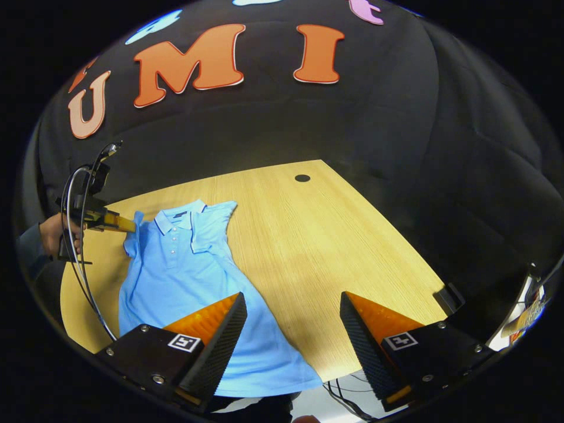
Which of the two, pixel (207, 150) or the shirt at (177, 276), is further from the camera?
pixel (207, 150)
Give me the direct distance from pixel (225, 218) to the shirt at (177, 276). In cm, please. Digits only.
19.2
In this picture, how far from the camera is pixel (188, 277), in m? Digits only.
0.304
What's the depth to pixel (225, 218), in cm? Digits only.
43.5
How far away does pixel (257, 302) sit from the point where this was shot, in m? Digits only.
0.258
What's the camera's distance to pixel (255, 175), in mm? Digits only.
645
